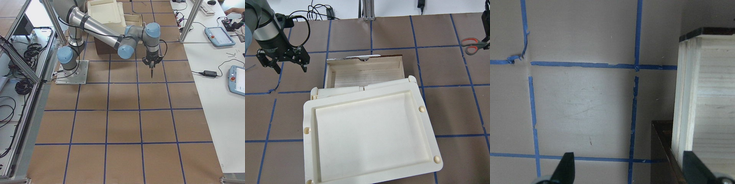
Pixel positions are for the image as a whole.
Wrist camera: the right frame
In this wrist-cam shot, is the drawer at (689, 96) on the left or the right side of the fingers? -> To line up with the drawer at (689, 96), the gripper must shift right.
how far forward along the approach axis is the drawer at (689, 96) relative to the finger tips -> Projected onto the approach axis, the distance from the fingertips to the drawer at (689, 96) comes to 3.4 inches.
